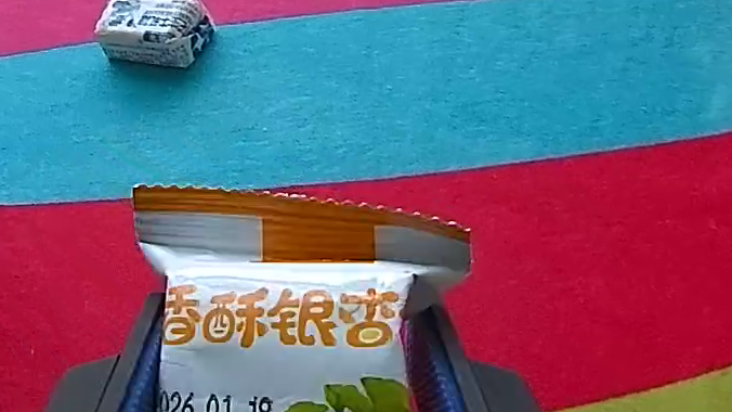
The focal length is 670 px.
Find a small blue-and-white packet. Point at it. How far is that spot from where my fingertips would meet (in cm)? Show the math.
Where the fingertips would meet: pixel (298, 330), depth ≈ 12.9 cm
Small blue-and-white packet: pixel (156, 27), depth ≈ 20.2 cm
Forward = object depth - fingertip depth = 20.2 - 12.9 = 7.3 cm
Right of the fingertips ≈ -4.4 cm
Down from the fingertips ≈ -7.3 cm
Distance = sqrt(forward^2 + right^2 + down^2) = sqrt(7.3^2 + (-4.4)^2 + (-7.3)^2) = 11.2 cm
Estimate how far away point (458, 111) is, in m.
0.187
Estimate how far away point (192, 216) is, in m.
0.117
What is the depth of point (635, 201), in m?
0.162
